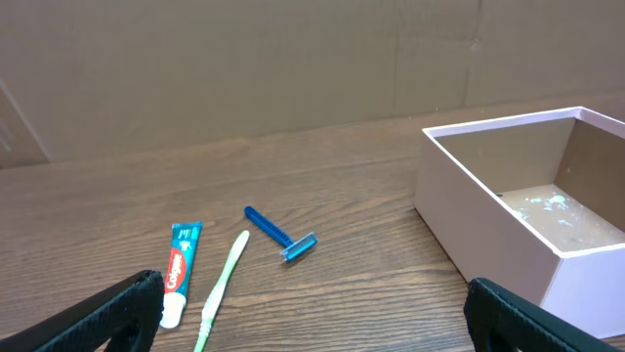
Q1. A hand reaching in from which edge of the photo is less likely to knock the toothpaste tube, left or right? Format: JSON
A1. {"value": "right"}

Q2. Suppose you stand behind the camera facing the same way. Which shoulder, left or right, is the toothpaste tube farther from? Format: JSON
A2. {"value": "right"}

